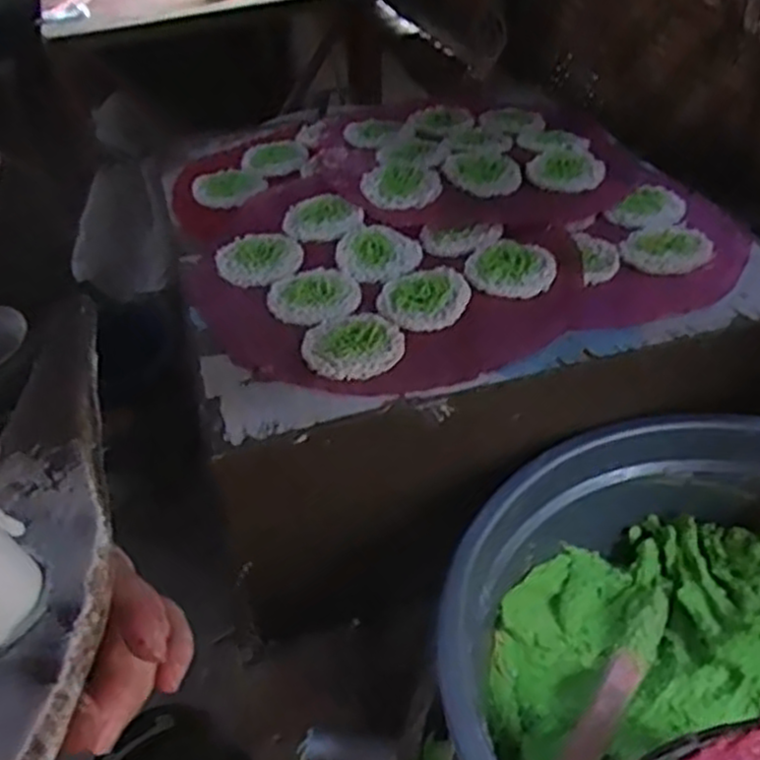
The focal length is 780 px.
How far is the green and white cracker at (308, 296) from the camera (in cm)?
68.1
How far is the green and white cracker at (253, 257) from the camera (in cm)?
73.4
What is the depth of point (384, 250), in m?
0.727
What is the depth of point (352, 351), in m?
0.621
